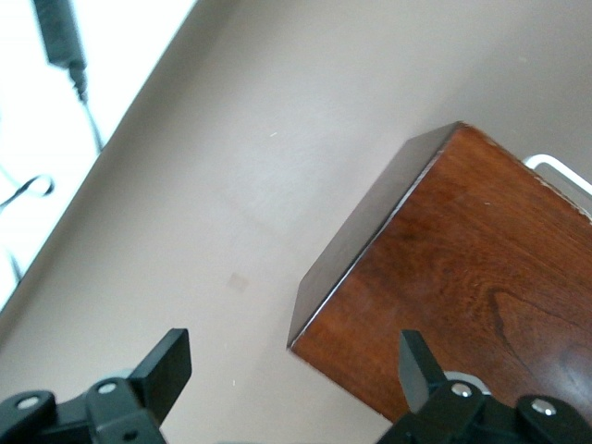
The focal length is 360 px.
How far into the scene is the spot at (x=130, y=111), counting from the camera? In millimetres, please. 525 mm.
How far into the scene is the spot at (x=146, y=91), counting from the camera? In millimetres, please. 520 mm.
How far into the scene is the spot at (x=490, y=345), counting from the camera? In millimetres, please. 325 mm.
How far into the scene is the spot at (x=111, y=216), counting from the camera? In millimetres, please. 553 mm.
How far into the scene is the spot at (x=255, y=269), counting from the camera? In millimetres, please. 548 mm.
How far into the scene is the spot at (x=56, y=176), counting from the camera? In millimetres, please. 521 mm.
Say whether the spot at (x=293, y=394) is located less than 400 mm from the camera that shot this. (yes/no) No.
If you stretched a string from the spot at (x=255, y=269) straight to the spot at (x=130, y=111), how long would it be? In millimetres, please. 299 mm.
